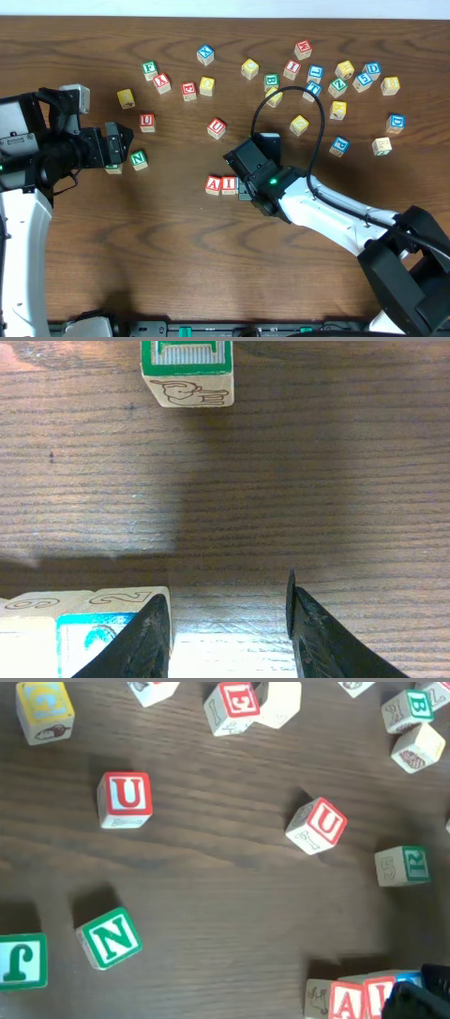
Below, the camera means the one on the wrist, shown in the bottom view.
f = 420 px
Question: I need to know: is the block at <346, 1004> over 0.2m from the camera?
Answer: yes

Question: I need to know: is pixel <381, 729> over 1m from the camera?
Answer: no

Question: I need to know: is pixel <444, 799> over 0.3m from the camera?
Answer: yes

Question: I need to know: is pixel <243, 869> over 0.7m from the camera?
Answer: no

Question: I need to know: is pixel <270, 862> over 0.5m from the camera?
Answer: no

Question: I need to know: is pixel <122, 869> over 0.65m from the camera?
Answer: no

